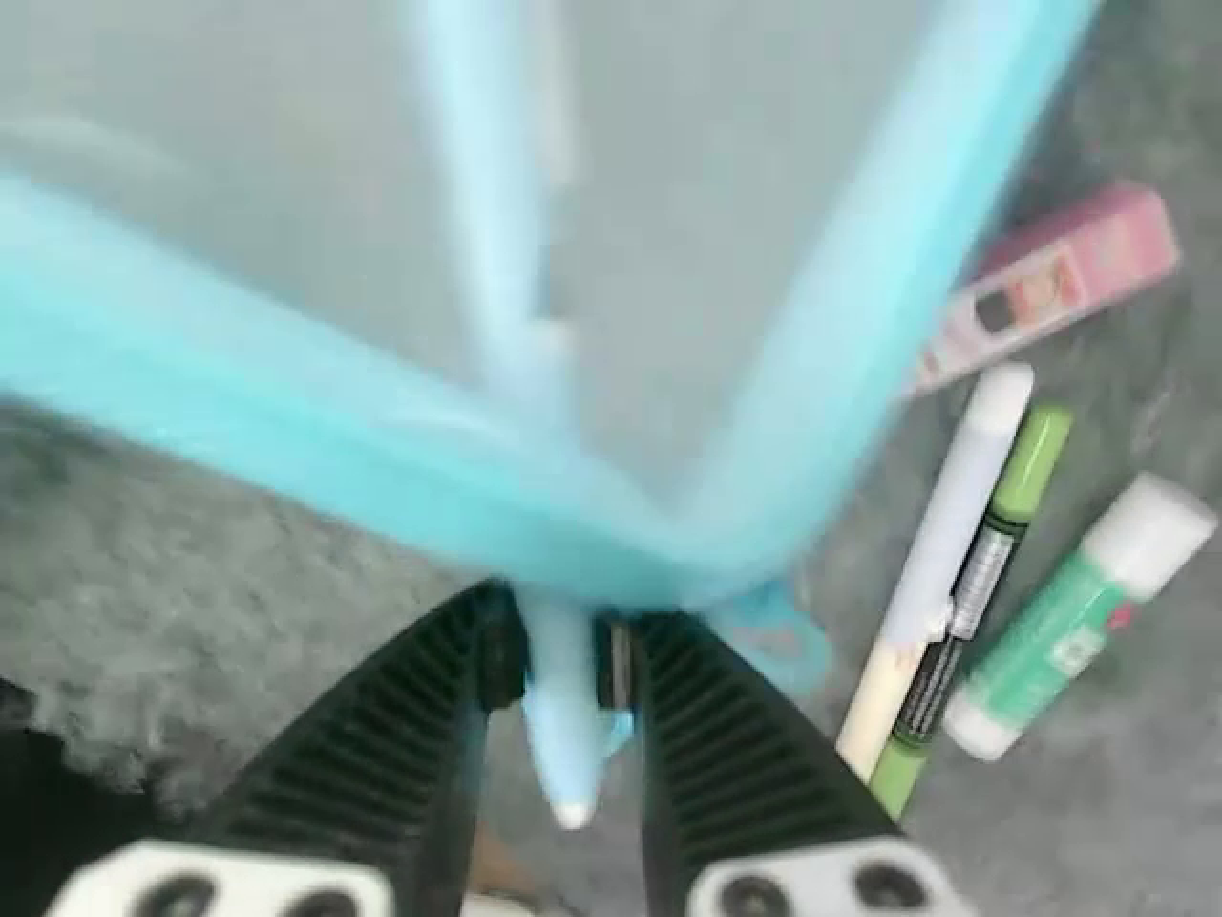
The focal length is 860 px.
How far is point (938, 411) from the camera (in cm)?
20.2
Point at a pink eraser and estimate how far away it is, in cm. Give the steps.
Pixel: (1089, 256)
Opposite edges: (1006, 239), (1052, 331)
Span in pixels = √((1052 - 1006)² + (331 - 239)²) = 103 px
Physical span ≈ 2.1 cm
Distance = focal length · physical span / span in pixels = 860 · 2.1 / 103 = 17.5 cm
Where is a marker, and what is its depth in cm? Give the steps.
Pixel: (982, 440)
Opposite edges: (908, 558), (954, 577)
Span in pixels = √((954 - 908)² + (577 - 558)²) = 50 px
Physical span ≈ 1.2 cm
Distance = focal length · physical span / span in pixels = 860 · 1.2 / 50 = 20.6 cm
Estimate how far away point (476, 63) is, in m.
0.157
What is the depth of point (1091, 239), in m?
0.169
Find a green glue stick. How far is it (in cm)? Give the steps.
Pixel: (1156, 524)
Opposite edges: (955, 738), (1186, 494)
Span in pixels = √((1186 - 955)² + (738 - 494)²) = 336 px
Physical span ≈ 8.5 cm
Distance = focal length · physical span / span in pixels = 860 · 8.5 / 336 = 21.8 cm
